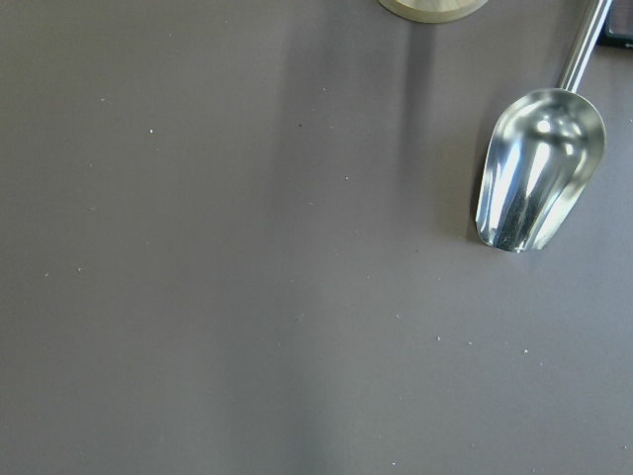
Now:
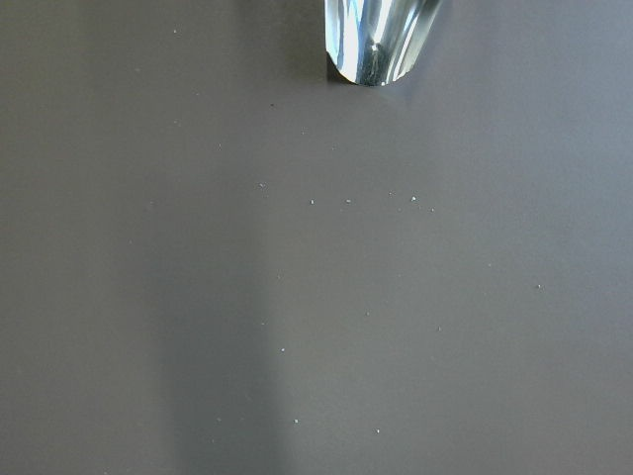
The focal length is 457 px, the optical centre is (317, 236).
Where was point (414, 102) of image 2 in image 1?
[537, 269]
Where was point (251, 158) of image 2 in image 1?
[392, 292]
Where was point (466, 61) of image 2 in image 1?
[585, 243]
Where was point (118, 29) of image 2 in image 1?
[300, 167]
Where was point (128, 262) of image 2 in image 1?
[272, 361]
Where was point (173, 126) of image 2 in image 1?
[331, 253]
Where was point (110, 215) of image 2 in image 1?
[265, 318]
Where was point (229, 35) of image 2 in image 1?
[390, 187]
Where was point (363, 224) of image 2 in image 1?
[479, 365]
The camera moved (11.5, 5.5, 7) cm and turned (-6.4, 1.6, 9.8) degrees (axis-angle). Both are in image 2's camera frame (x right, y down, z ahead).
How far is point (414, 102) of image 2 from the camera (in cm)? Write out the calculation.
Match in image 1: (537, 269)
Lens distortion: small
Without the rotation = (537, 269) rotated by (6.4, -1.6, -9.8) degrees = (520, 182)
Parallax in x = 520 - 414 = 106 px
Pixels from centre = 520 - 317 = 203 px
Depth = (focal length * move right - pixels from centre * move ahead) / parallax = (457 * 11.5 - 203 * 7) / 106 = (5255.5 - 1421) / 106 = 3834.5 / 106 = 36.2 cm
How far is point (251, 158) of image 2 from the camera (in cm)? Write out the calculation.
Match in image 1: (392, 292)
Lens distortion: small
Without the rotation = (392, 292) rotated by (6.4, -1.6, -9.8) degrees = (383, 228)
Parallax in x = 383 - 251 = 132 px
Pixels from centre = 383 - 317 = 66 px
Depth = (focal length * move right - pixels from centre * move ahead) / parallax = (457 * 11.5 - 66 * 7) / 132 = (5255.5 - 462) / 132 = 4793.5 / 132 = 36.3 cm
